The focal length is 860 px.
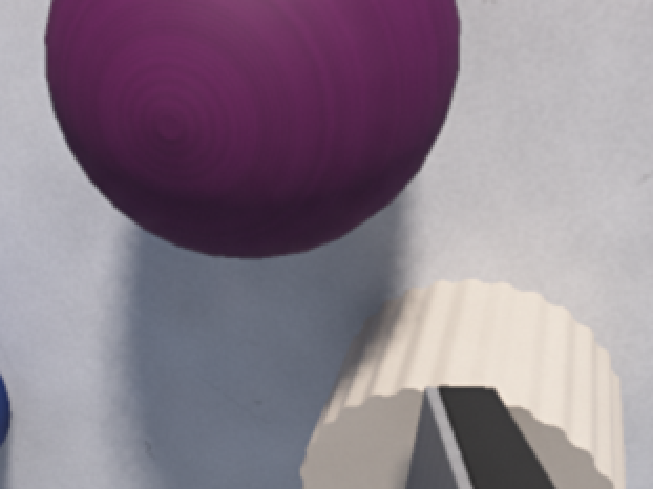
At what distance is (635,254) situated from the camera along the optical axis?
0.375 feet

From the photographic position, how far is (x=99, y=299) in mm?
140

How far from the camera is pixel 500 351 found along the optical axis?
106mm

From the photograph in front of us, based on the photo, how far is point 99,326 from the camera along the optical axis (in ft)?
0.469

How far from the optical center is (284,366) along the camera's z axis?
0.137 metres

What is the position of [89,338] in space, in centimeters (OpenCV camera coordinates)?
(-4.1, 1.6, 14.5)

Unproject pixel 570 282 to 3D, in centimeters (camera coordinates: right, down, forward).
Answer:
(3.1, 0.5, 11.8)

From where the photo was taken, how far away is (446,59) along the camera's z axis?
0.270 feet

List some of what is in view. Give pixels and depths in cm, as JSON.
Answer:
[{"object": "cap", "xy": [458, 349], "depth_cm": 10.6}, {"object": "ball", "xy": [253, 61], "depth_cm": 7.1}]

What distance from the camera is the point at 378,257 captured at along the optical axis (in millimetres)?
123

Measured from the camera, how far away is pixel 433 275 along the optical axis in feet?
0.402
